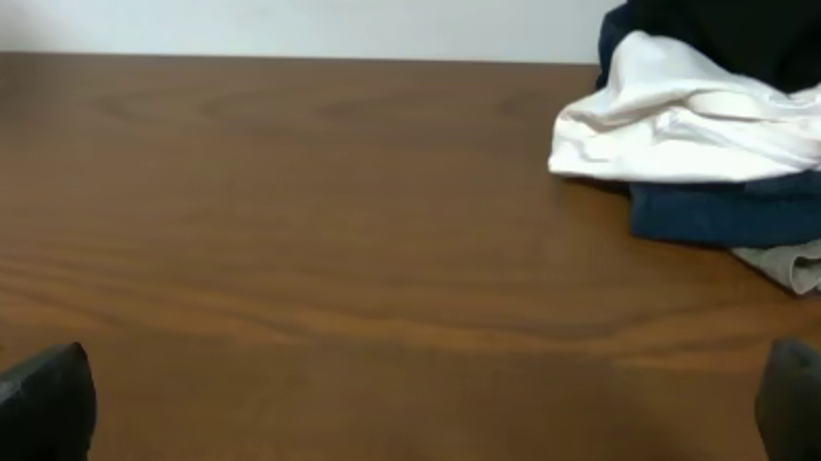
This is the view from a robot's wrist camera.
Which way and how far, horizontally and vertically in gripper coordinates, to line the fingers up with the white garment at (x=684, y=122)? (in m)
0.147 m to the right, then 0.074 m down
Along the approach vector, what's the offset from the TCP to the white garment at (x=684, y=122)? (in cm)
28.4 cm
